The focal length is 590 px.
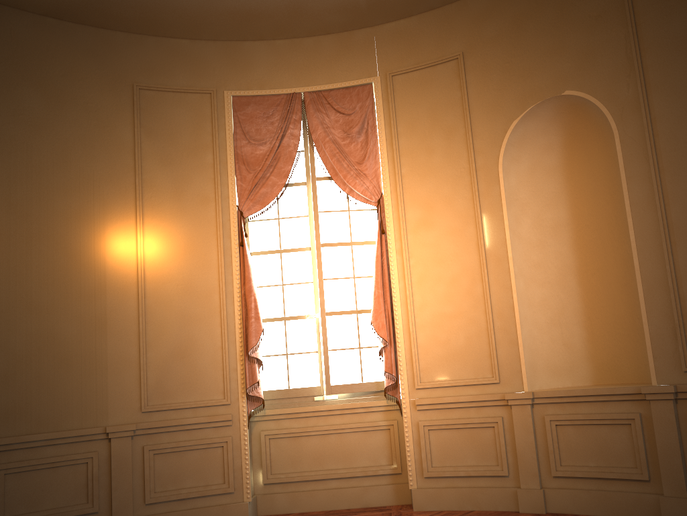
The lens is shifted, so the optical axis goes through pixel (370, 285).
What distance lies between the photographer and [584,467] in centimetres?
430

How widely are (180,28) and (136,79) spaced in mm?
599

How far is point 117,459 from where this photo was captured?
4.60 meters

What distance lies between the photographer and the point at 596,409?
4297mm

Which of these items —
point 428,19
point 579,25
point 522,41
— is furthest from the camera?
point 428,19

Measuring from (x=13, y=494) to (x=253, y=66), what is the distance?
158 inches

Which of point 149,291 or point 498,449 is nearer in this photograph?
point 498,449

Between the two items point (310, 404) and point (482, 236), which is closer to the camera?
point (482, 236)

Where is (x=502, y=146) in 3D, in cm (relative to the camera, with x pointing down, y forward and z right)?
(-114, 487, 107)

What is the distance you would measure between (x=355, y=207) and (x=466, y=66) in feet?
5.08

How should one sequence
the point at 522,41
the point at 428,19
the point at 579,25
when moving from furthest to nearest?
the point at 428,19 → the point at 522,41 → the point at 579,25

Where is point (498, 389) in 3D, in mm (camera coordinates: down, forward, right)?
(821, 4711, 1007)

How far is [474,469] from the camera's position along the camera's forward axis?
4.71 meters

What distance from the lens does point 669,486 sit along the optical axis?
3.89 meters

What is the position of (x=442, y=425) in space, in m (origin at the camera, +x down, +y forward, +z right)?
(1.14, 4.84, 0.58)

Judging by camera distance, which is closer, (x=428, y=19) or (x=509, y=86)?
(x=509, y=86)

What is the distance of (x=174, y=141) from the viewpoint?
17.2 feet

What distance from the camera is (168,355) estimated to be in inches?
194

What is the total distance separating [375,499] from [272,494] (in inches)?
35.0

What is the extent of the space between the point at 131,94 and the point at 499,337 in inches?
148

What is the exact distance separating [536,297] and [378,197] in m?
1.61

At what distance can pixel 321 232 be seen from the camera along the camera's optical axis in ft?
17.6

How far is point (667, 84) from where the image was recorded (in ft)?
13.2
